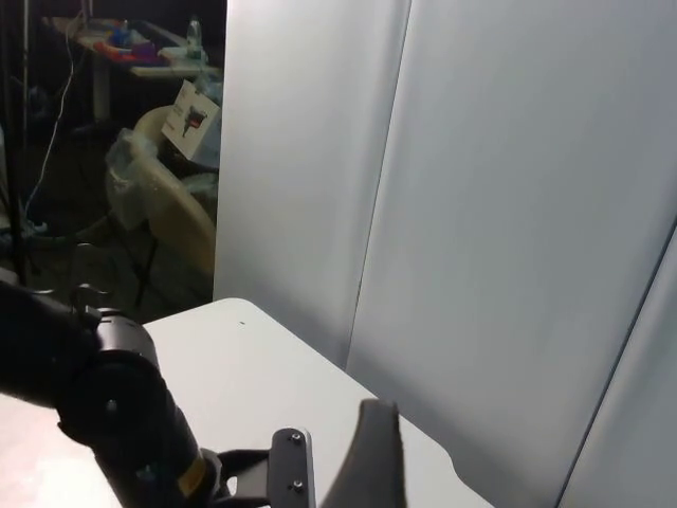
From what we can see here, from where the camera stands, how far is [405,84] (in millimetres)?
871

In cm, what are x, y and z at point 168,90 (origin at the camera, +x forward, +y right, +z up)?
(295.8, -76.8, 83.0)

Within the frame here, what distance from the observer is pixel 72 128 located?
11.178 feet

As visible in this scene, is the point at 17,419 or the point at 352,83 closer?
the point at 17,419

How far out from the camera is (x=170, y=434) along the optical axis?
36.3cm

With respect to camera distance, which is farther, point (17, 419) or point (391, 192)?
point (391, 192)

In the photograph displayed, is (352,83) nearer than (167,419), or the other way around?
(167,419)

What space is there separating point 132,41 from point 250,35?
216.4 centimetres

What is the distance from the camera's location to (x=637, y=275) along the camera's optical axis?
698mm

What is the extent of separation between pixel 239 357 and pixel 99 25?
2.727 meters

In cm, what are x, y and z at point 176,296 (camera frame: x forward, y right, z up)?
(267.3, -66.7, -10.2)

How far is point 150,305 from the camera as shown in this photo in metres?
2.570

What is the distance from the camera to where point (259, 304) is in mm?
1251

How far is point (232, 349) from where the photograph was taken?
1.034m

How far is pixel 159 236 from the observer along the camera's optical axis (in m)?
2.236

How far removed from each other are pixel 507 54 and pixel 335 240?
1.342ft

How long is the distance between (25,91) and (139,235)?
4.172 feet

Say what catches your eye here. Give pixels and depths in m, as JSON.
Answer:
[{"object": "grey partition wall", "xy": [508, 212], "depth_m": 0.796}]
